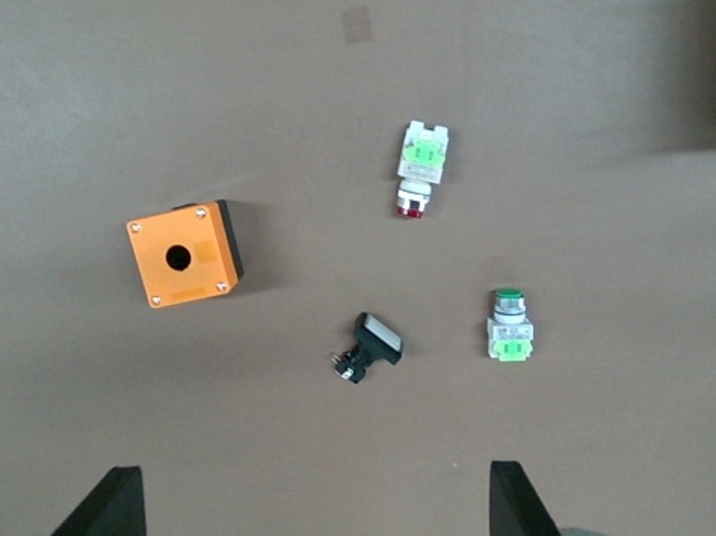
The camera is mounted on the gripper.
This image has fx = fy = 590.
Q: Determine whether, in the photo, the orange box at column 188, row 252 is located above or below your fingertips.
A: In the photo, the orange box at column 188, row 252 is above the fingertips.
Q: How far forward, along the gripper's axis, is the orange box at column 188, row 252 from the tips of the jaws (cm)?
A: Around 33.8 cm forward.
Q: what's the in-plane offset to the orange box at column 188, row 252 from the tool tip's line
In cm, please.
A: The move is 13.5 cm left and 3.5 cm up.
